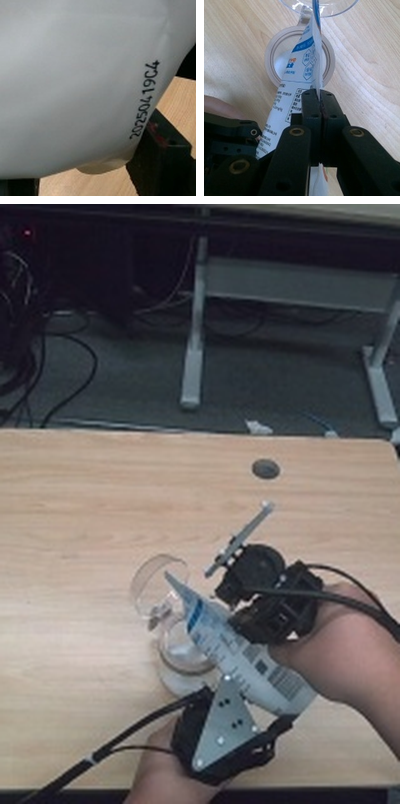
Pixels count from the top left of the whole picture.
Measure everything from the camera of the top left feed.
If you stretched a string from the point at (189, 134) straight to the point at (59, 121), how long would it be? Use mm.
249 millimetres
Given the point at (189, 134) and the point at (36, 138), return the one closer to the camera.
The point at (36, 138)
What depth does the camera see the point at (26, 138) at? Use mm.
62 millimetres
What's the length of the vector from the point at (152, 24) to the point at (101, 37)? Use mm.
12 millimetres
